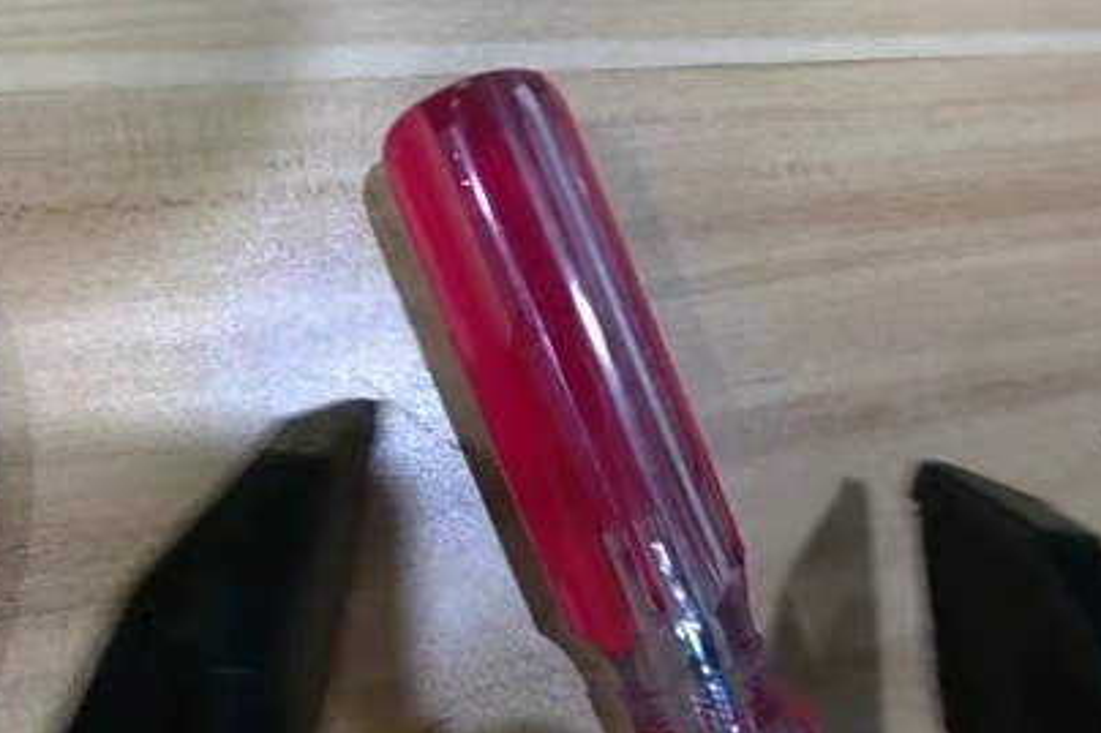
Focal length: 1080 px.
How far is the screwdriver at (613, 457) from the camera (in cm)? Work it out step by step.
Actual size ≈ 2.0 cm
Edges: (512, 498), (696, 424)
Apparent size = √((696 − 512)² + (498 − 424)²) = 198 px
Distance from the camera = focal length × actual size / apparent size = 1080 × 2.0 / 198 = 10.9 cm
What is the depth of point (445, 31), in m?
0.132
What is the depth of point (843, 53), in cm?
14.3
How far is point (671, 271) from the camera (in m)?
0.134
